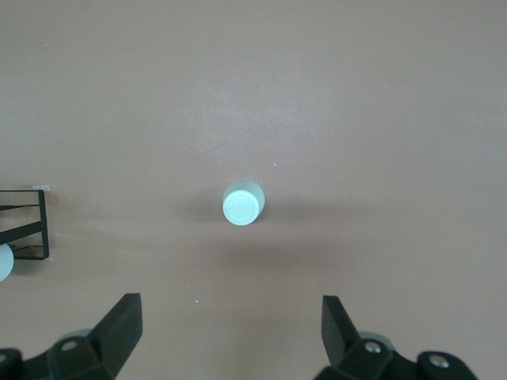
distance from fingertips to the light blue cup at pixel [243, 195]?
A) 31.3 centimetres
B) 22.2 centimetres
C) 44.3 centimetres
A)
